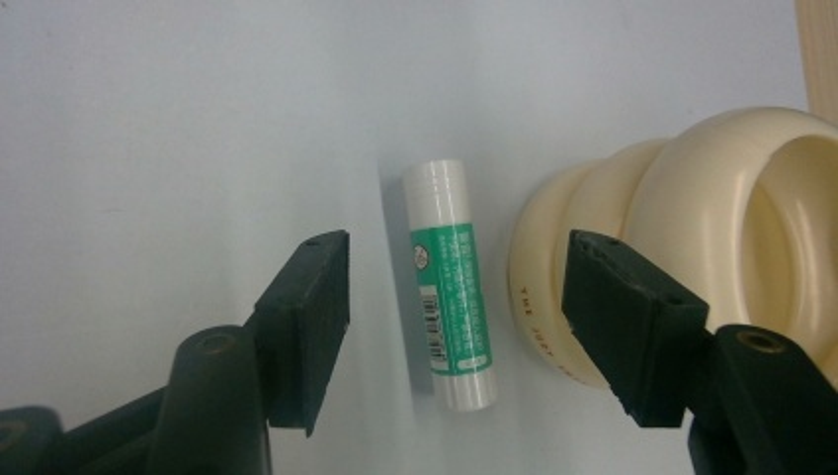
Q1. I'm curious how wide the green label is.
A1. About 2.2 cm.

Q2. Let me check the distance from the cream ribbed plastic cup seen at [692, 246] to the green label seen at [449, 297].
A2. About 8.1 cm.

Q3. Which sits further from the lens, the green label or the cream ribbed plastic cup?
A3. The green label.

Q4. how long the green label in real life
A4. About 5.5 cm.

